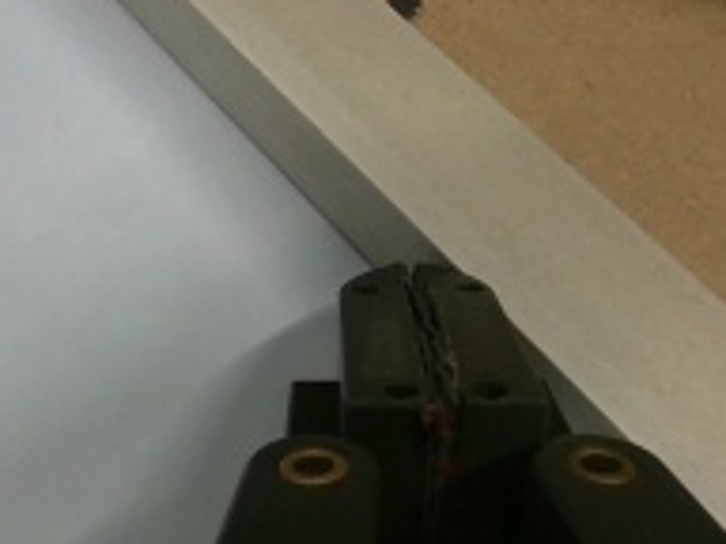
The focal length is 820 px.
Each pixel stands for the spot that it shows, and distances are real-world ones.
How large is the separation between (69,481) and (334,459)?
0.051 metres

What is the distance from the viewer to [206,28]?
5.37 inches

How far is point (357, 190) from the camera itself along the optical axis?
5.08 inches

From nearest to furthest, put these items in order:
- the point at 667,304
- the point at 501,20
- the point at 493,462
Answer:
the point at 493,462 → the point at 667,304 → the point at 501,20

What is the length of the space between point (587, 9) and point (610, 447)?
0.429ft

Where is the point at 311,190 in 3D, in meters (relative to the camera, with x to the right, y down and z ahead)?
(-0.009, -0.013, 0.137)

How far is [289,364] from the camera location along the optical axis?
108 millimetres

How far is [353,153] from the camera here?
0.422ft

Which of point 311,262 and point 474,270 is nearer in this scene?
point 474,270

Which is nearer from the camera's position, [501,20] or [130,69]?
[130,69]

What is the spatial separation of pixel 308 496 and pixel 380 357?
0.021 m

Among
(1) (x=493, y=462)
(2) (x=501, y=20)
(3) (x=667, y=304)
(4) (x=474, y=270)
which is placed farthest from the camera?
(2) (x=501, y=20)

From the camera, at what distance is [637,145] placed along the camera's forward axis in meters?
0.165

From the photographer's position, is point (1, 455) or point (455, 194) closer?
point (1, 455)

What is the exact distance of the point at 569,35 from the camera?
17.7cm

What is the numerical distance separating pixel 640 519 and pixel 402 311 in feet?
0.124

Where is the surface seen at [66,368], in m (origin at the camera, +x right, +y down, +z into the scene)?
(-0.042, 0.014, 0.114)

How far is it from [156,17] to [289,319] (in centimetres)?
6.1

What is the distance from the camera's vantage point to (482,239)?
0.380 feet

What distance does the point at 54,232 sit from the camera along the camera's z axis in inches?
4.92

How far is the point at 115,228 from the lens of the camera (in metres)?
0.126

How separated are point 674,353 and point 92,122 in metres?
0.100

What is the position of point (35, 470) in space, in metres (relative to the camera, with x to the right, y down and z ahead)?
(-0.044, 0.027, 0.107)
